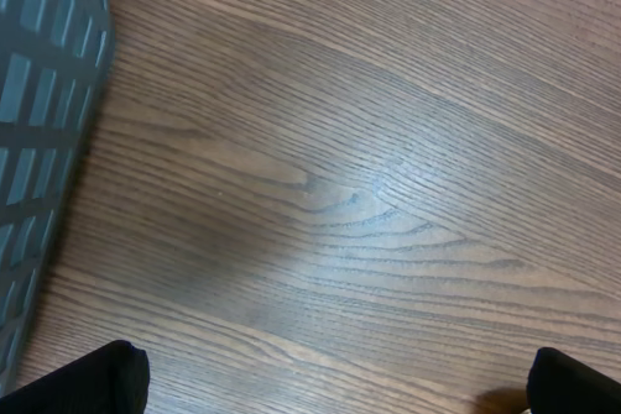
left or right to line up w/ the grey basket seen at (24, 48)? Should be left.
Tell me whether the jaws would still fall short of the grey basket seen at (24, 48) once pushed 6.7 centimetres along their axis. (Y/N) Y
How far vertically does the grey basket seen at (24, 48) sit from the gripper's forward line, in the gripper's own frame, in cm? 6.6 centimetres up in the tool frame.
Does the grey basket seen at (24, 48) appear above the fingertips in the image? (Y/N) Y.
